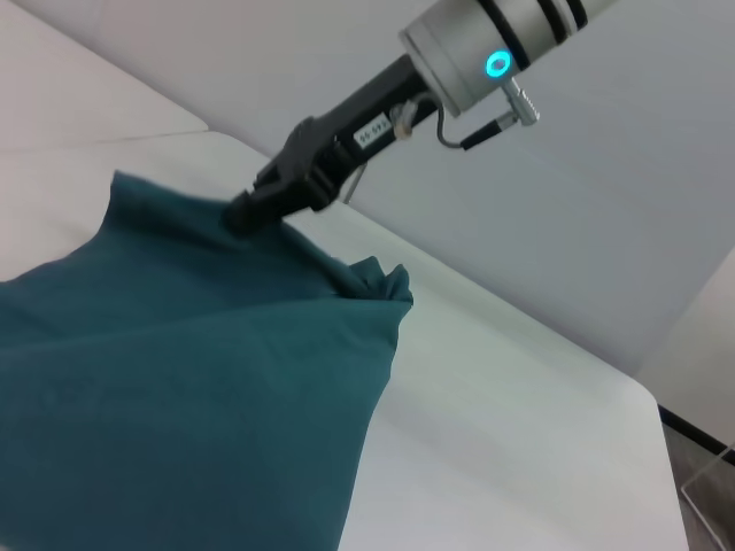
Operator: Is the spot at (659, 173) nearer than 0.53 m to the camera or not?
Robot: no
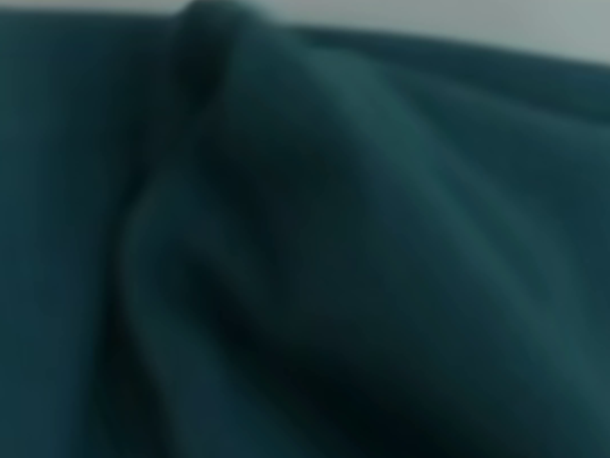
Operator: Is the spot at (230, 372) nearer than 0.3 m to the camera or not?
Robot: yes
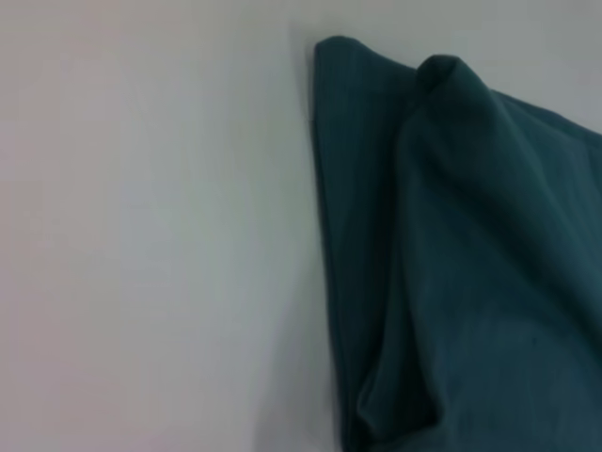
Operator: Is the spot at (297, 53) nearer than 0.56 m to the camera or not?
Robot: yes
